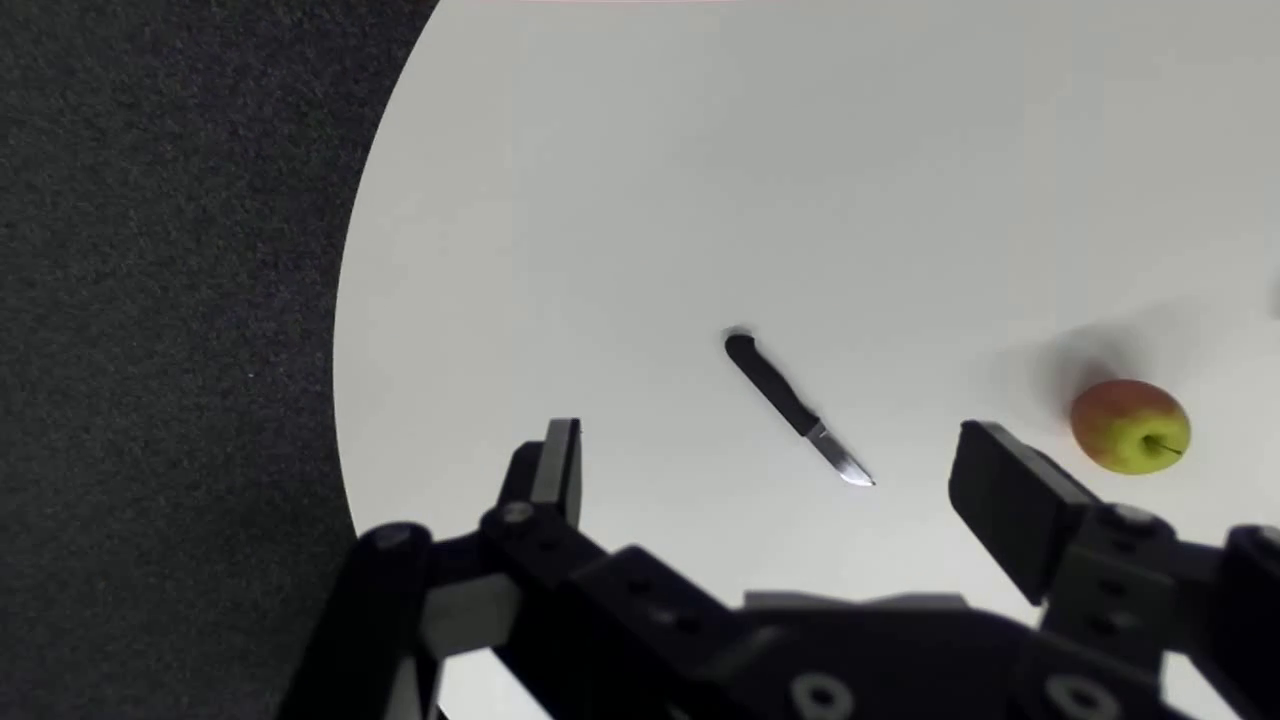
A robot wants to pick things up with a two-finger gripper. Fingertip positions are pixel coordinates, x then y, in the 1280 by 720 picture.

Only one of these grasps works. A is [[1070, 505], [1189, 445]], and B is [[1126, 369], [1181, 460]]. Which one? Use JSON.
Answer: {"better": "B", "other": "slips"}

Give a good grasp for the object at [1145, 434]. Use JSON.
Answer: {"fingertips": [[1075, 460], [1188, 394]]}

